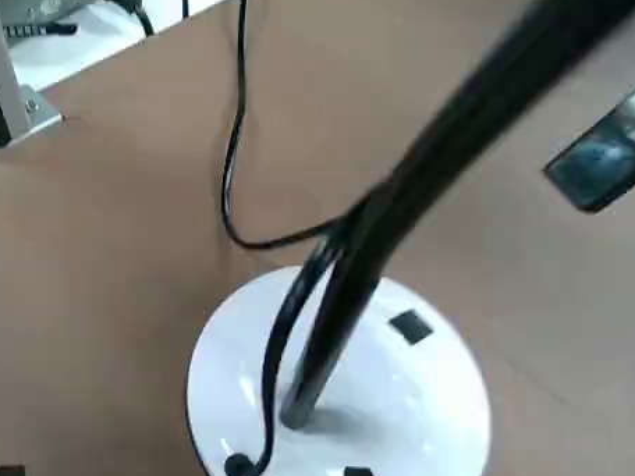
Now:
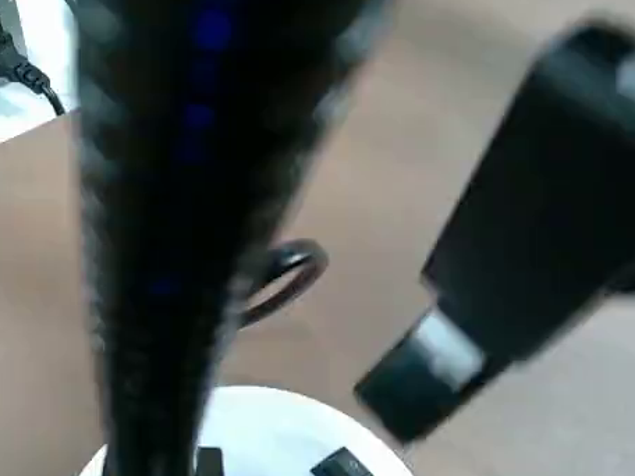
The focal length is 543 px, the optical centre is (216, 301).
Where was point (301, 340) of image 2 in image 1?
hidden
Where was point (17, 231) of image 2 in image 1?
[127, 145]
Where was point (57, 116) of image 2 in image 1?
[147, 35]
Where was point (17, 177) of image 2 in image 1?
[120, 95]
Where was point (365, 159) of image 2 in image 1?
[431, 89]
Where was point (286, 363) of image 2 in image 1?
hidden
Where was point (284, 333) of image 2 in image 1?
hidden
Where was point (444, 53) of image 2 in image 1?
out of view
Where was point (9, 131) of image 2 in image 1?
[106, 50]
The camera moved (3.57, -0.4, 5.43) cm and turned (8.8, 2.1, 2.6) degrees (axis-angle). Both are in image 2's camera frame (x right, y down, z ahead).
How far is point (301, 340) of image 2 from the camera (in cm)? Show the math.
Match in image 1: hidden, so can't triangulate
Depth ≈ 25.5 cm
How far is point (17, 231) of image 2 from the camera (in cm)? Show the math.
Match in image 1: (127, 145)
Lens distortion: small
With the camera's turn undone = (127, 145) rotated by (-8.8, -2.1, -2.6) degrees = (104, 236)
Disparity in x = 104 − 17 = 87 px
Pixels from centre = 104 − 216 = -112 px
Depth = (focal length × move right − pixels from centre × move ahead) ÷ disparity = (543 × 3.57 − (-112) × 5.43) ÷ 87 = (1938.51 − (-608.16)) ÷ 87 = 2546.67 ÷ 87 = 29.3 cm
